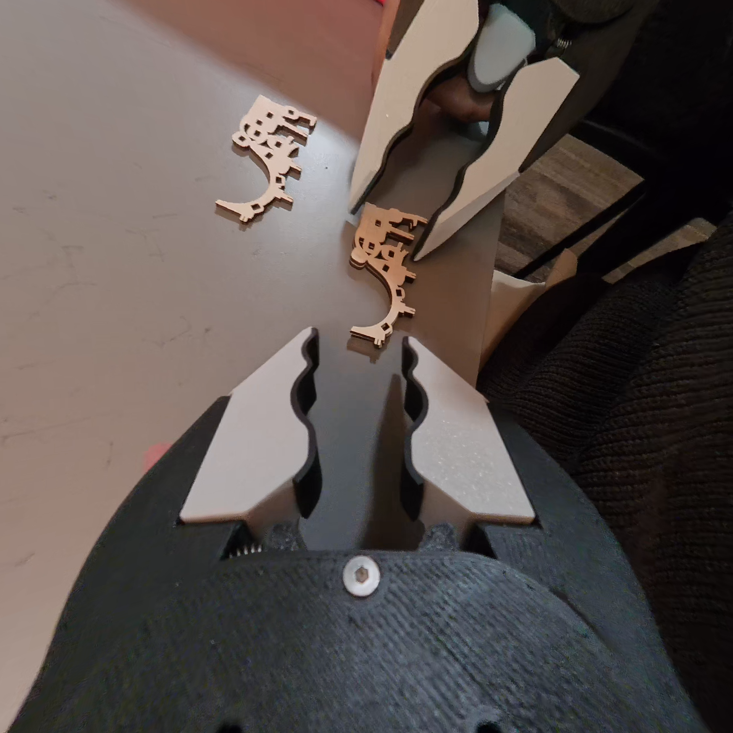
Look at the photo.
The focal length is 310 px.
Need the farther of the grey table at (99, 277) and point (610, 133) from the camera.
Farther: point (610, 133)
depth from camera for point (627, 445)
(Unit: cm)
It's roughly 15.2 cm from the lens.
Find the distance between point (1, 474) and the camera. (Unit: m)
I'd say 0.107 m.
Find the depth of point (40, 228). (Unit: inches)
Maybe 5.1 in.
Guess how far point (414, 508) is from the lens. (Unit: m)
I'd estimate 0.077 m.
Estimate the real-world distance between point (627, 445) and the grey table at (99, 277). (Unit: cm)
Approximately 25.6 cm.
